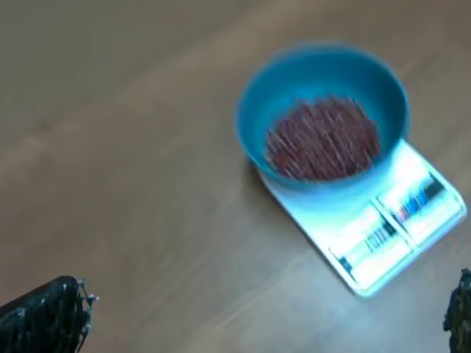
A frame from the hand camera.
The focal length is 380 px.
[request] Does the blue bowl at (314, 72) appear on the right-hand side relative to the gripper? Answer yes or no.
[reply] yes
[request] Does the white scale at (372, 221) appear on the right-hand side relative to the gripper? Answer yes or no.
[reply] yes
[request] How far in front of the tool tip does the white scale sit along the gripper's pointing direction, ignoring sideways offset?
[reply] 26.8 cm
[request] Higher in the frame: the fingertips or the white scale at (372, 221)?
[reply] the white scale at (372, 221)
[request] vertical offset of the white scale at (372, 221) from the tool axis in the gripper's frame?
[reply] 16.1 cm down
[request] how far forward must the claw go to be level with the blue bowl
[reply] 36.8 cm
